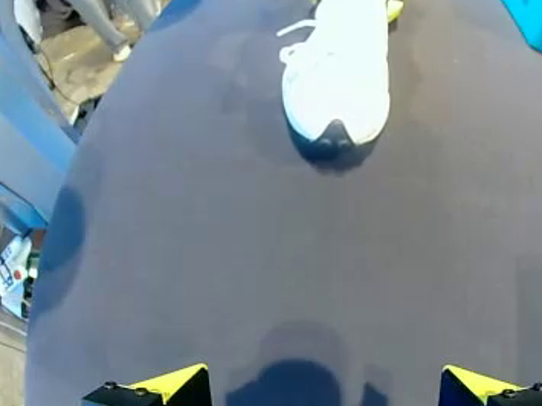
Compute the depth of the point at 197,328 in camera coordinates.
9.7 inches from the camera.
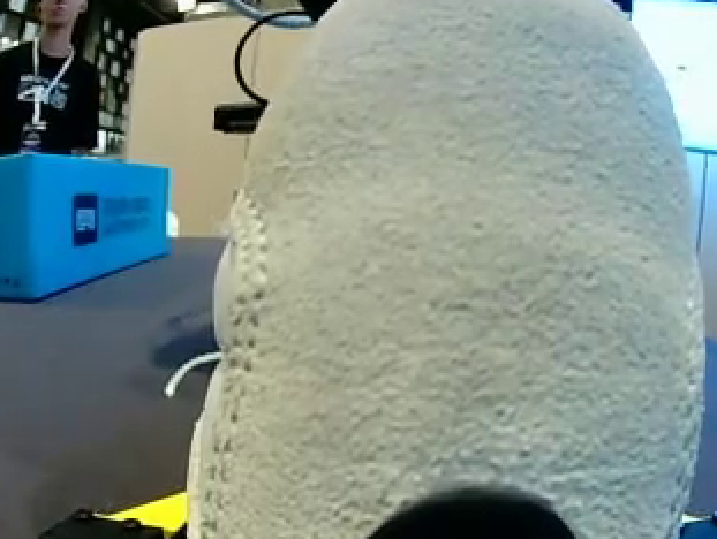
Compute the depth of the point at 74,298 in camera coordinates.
16.3 inches from the camera.
